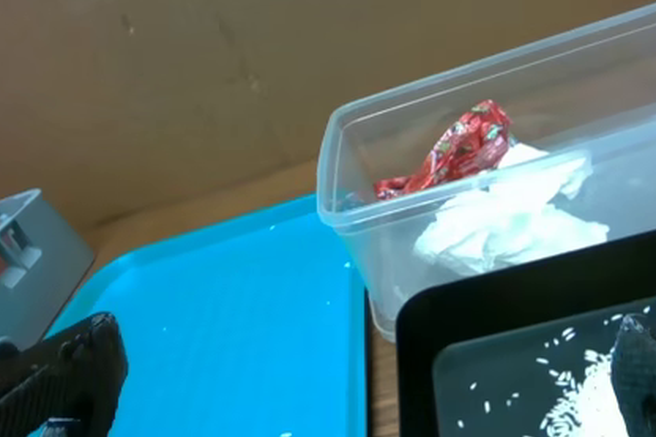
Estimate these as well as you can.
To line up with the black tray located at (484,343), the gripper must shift right.
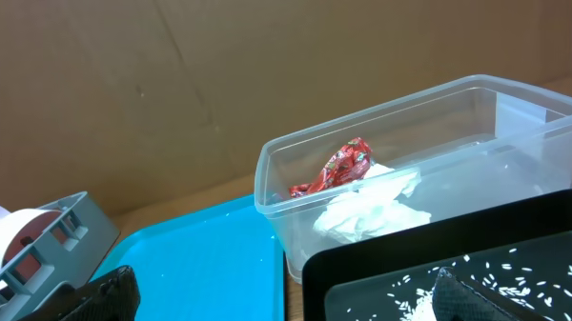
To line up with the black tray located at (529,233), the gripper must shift right.
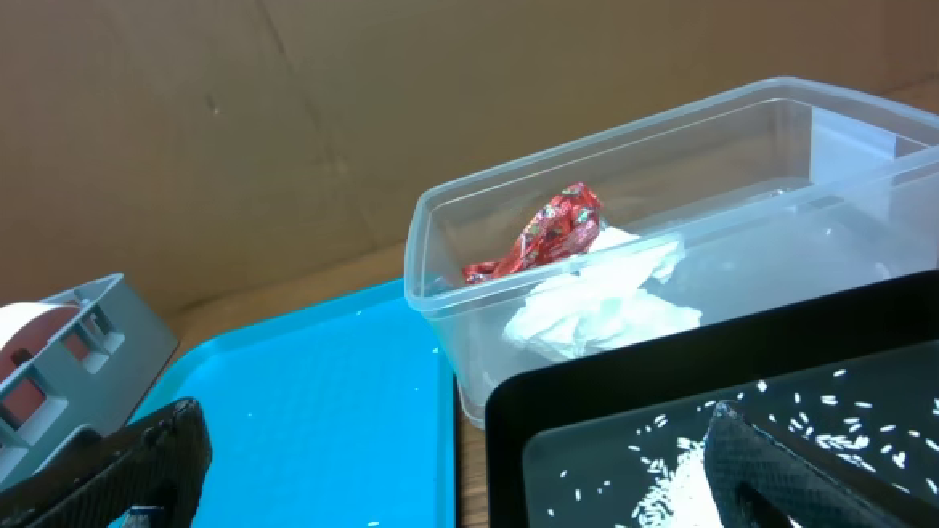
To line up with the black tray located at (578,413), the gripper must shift right.
